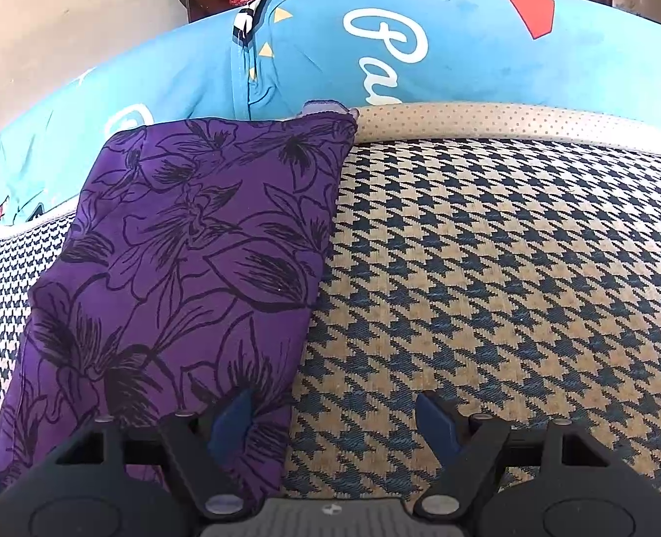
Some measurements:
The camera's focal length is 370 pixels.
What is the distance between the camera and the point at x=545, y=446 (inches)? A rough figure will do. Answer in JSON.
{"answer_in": 3}
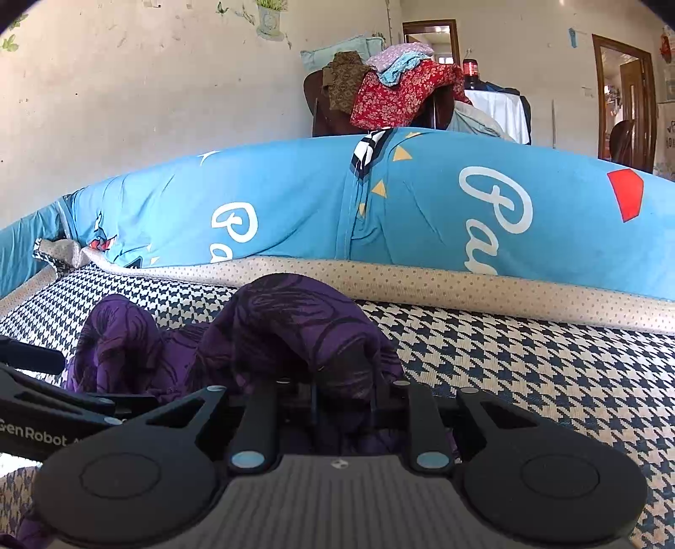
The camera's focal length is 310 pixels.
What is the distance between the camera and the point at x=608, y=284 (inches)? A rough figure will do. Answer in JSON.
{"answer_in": 10}
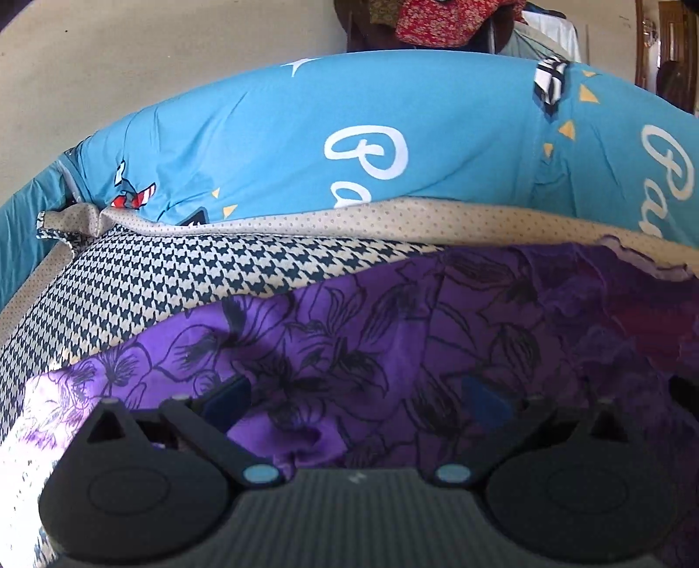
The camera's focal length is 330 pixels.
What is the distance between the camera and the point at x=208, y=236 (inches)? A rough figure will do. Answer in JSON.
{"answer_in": 15}
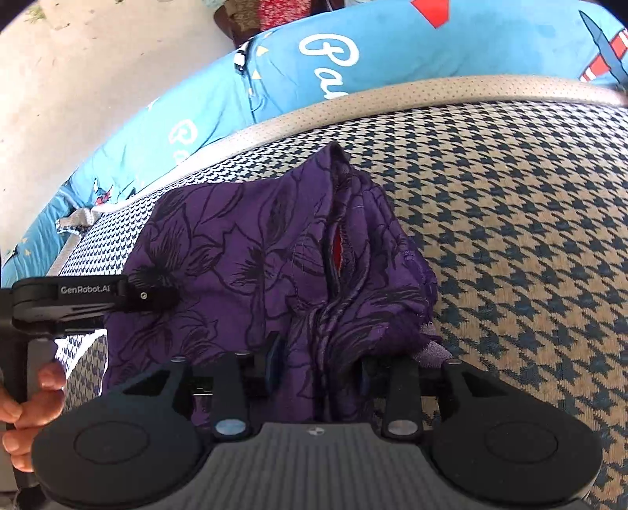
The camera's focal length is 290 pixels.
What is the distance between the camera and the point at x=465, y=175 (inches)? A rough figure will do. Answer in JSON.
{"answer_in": 10}
